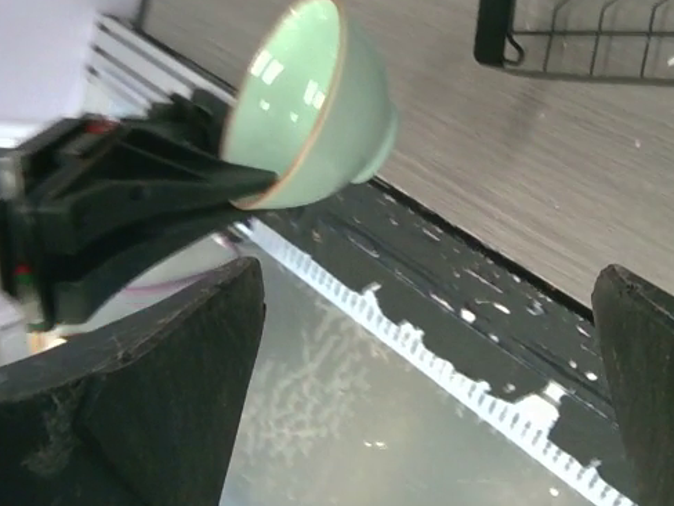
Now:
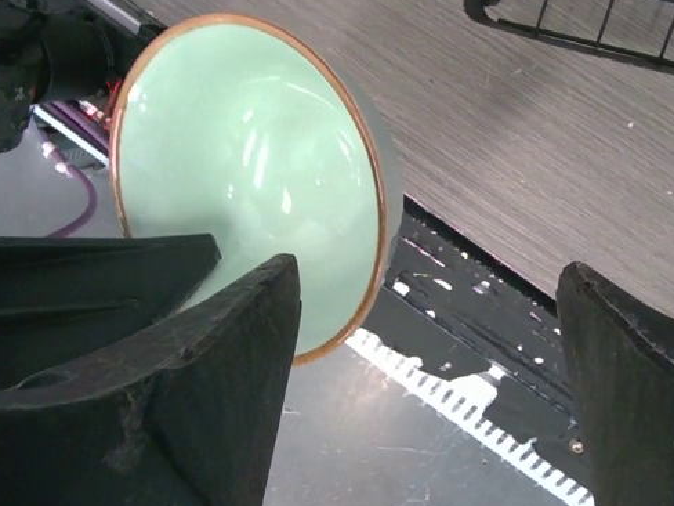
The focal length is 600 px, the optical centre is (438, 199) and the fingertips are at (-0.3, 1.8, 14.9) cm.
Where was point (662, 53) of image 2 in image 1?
[641, 73]
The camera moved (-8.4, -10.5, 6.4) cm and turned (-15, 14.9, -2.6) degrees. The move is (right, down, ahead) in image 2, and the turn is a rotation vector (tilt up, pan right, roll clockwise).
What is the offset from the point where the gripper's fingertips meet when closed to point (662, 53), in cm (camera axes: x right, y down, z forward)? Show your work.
In image 1: (641, 73)
Lens distortion: small
Without the rotation = (641, 73) rotated by (15, -14.9, 2.6) degrees = (497, -87)
Disparity in x = 497 - 662 = -165 px
Pixels from centre = 497 - 438 = 59 px
Depth = (focal length * move right - pixels from centre * move ahead) / disparity = (600 * (-8.4) - 59 * 6.4) / (-165) = (-5040 - 377.6) / (-165) = -5417.6 / (-165) = 32.8 cm
Right of the camera = (x - centre x) * depth / focal length = (662 - 438) * 32.8 / 600 = 12.2 cm
Down from the camera = (y - centre y) * depth / focal length = (53 - 199) * 32.8 / 600 = -8.0 cm
From the fingertips = (right, down, depth) - fingertips = (12.2, -8.0, 32.8) - (-0.3, 1.8, 14.9) = (12.5, -9.8, 17.9) cm
Between the fingers? no
